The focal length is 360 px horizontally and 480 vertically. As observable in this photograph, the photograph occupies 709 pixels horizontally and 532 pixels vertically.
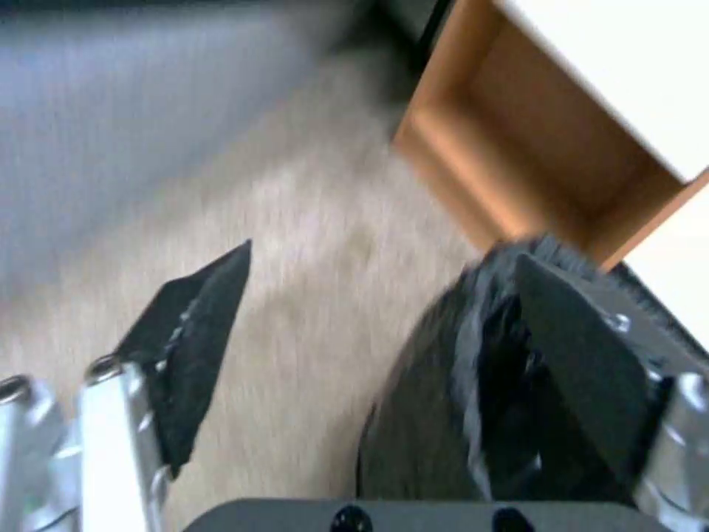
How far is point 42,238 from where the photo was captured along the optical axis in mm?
338

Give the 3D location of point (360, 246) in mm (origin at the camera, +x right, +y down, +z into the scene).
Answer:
(9, -24, 612)

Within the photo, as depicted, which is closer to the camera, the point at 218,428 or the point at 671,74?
the point at 218,428

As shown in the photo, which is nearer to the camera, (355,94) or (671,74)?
(671,74)

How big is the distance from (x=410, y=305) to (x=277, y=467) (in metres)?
0.29

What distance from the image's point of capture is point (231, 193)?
0.55 metres

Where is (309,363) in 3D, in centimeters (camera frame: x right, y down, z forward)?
(-5.8, 9.6, 46.9)

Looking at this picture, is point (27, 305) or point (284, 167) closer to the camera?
point (27, 305)

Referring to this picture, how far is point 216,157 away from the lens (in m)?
0.55

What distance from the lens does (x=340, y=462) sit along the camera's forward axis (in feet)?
1.38

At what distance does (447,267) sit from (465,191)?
0.395ft

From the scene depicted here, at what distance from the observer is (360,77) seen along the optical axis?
0.87m

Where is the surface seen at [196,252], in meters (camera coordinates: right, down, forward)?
(-0.211, -0.013, 0.480)

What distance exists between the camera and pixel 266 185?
1.947 feet

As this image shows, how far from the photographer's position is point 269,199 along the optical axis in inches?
22.88

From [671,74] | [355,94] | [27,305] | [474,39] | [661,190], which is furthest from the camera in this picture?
[355,94]

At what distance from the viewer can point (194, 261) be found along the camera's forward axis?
47.3 centimetres

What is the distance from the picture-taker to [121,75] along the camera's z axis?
33.0 cm

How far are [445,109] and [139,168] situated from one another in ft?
2.03

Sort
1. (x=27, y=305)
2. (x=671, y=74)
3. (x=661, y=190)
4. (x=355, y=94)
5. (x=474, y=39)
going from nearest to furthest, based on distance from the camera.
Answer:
(x=27, y=305), (x=671, y=74), (x=661, y=190), (x=474, y=39), (x=355, y=94)

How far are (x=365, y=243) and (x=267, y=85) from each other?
0.832 ft

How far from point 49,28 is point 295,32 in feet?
1.24

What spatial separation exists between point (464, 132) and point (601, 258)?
1.054 feet
